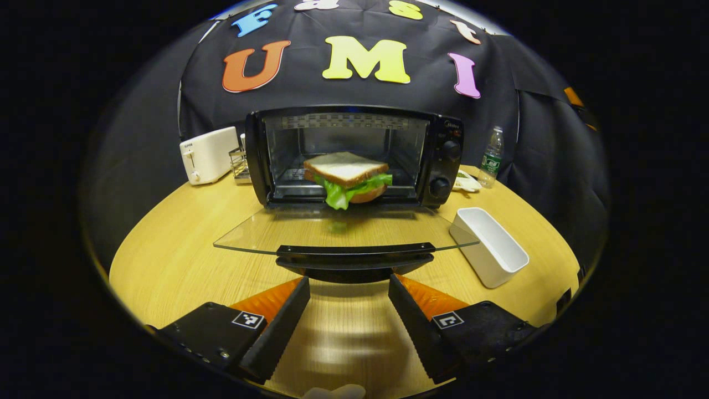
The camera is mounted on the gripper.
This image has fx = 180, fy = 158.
distance from the sandwich at (346, 176) to the spot at (318, 205): 3.1 inches
the spot at (311, 307) depth estimate: 5.7 inches
depth to the sandwich at (346, 176): 8.8 inches
